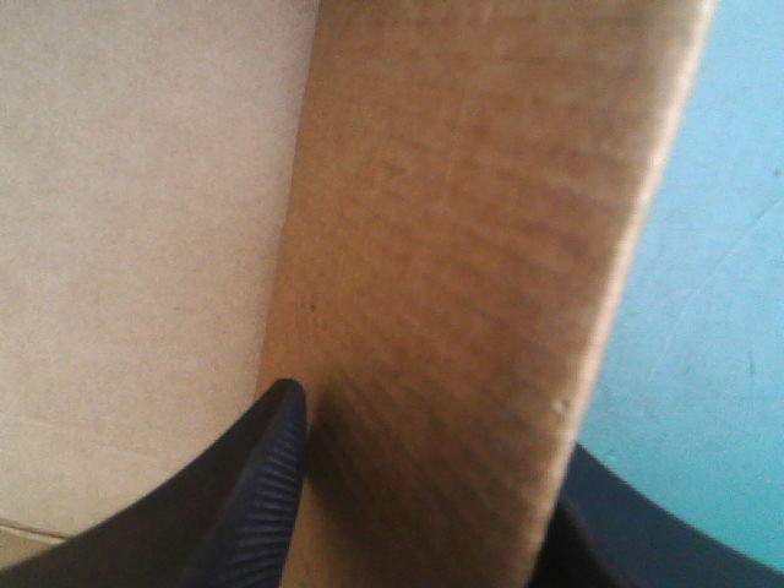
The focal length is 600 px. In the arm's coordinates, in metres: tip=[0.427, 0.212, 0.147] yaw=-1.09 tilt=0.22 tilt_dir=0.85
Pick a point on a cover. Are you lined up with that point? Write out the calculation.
Cover: pixel (453, 245)
Going straight down, the gripper lands at: (397, 424)
Error right in the image ≈ 0.009 m
Error up in the image ≈ 0.041 m
Image right, in the arm's axes = (cos(yaw), sin(yaw)) = (cos(-1.09), sin(-1.09)) = (0.462, -0.887)
Image up, in the arm's axes = (-sin(yaw), cos(yaw)) = (0.887, 0.462)
Move = error right · image right + error up · image up = 0.009 · (0.462, -0.887) + 0.041 · (0.887, 0.462) = (0.041, 0.011) m
New position = tip + move = (0.427, 0.212) + (0.041, 0.011) = (0.468, 0.223) m
Length of the move = √(0.041² + 0.011²) = 0.042 m
Lined up (within 0.02 m)? 0.042 ≥ 0.02, so no
